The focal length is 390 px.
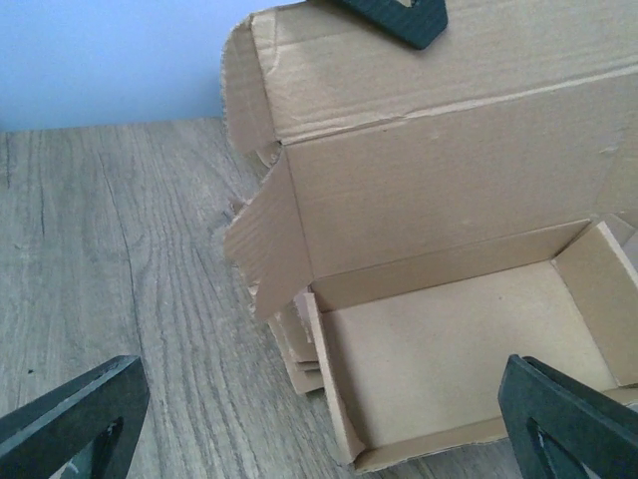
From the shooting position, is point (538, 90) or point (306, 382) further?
point (306, 382)

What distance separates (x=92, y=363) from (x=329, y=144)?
0.234 m

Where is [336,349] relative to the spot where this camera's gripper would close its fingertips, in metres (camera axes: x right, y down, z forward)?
(0.011, 0.037, 0.158)

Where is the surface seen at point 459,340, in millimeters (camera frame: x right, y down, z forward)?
(92, 66, 252)

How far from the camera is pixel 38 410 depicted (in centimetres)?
6.5

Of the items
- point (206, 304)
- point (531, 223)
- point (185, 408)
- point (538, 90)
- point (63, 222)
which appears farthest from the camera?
point (63, 222)

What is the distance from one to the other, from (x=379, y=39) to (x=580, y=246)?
193 millimetres

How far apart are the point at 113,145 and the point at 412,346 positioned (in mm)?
414

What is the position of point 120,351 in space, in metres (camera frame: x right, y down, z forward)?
(-0.144, 0.082, 0.282)

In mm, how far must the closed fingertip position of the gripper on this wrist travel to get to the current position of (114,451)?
48

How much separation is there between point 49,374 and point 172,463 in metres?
0.107

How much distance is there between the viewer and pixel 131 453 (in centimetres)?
9.0

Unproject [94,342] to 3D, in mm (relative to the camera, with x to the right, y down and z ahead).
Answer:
(-164, 76, 283)

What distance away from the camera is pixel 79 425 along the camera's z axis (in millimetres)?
71

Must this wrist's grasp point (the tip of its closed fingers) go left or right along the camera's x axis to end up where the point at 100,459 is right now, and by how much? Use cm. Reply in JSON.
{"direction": "left", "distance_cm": 4.7}

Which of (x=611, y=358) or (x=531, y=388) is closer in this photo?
(x=531, y=388)

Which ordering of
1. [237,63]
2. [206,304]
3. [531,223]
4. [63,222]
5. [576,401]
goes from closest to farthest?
1. [576,401]
2. [237,63]
3. [531,223]
4. [206,304]
5. [63,222]

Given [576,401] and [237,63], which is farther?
[237,63]

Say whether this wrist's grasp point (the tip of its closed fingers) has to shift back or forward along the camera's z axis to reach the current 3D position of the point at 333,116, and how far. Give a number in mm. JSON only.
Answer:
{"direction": "forward", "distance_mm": 64}

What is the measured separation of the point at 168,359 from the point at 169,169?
24.1cm

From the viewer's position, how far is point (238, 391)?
27.4 centimetres

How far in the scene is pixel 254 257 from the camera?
17.0 centimetres

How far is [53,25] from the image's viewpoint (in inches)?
18.06

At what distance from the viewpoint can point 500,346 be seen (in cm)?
24.8

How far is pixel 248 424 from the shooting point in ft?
0.851

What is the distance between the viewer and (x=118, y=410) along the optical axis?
0.274 feet

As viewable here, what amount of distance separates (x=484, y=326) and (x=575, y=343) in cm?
5.9
